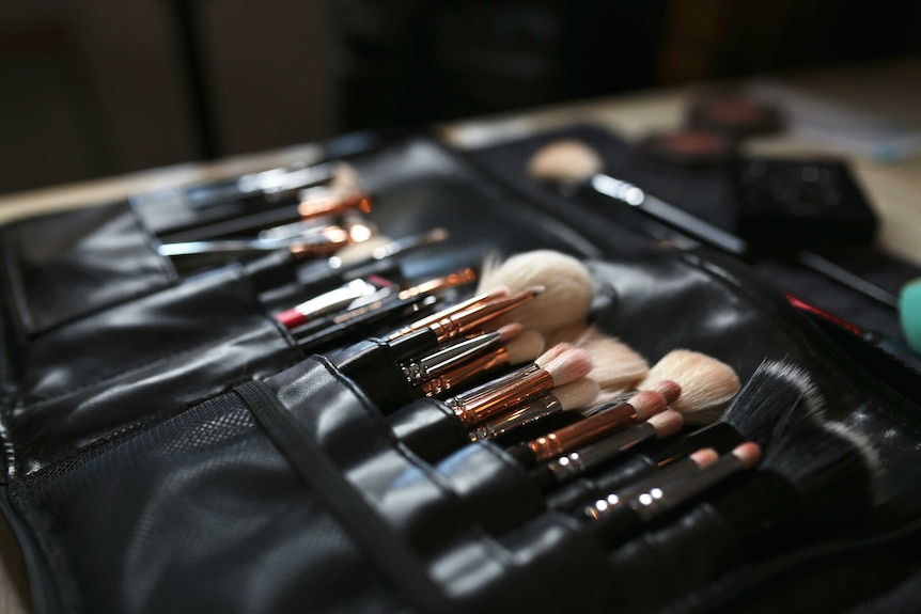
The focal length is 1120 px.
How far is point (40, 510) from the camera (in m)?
0.344
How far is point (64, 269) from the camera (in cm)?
45.0
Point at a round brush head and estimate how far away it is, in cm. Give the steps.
Position in the image: (553, 281)
Opposite edges: (482, 268), (591, 303)
Span in the image = √((591 − 482)² + (303 − 268)²) = 114 px
True span ≈ 4.2 cm
Depth = focal length × true span ÷ span in the image = 1120 × 4.2 ÷ 114 = 41.3 cm
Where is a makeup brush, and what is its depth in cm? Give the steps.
Position in the image: (724, 434)
Opposite edges: (551, 506), (812, 384)
Span in the image = √((812 − 551)² + (506 − 384)²) = 288 px
True span ≈ 9.2 cm
Depth = focal length × true span ÷ span in the image = 1120 × 9.2 ÷ 288 = 35.8 cm
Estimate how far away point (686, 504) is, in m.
0.339
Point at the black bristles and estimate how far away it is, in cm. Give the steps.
Position in the image: (825, 470)
Opposite edges: (784, 433), (868, 508)
Span in the image = √((868 − 784)² + (508 − 433)²) = 113 px
True span ≈ 3.4 cm
Depth = focal length × true span ÷ span in the image = 1120 × 3.4 ÷ 113 = 33.7 cm
